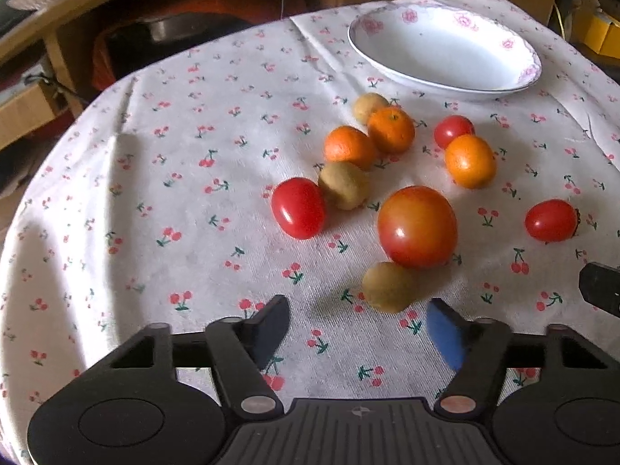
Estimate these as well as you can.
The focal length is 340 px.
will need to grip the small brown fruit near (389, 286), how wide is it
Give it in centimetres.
2.6 cm
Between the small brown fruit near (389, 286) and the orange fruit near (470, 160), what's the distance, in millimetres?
94 mm
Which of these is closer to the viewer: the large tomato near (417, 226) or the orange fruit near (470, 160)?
the large tomato
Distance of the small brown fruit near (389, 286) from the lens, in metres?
0.157 m
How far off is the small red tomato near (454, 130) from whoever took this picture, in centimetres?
21.5 cm
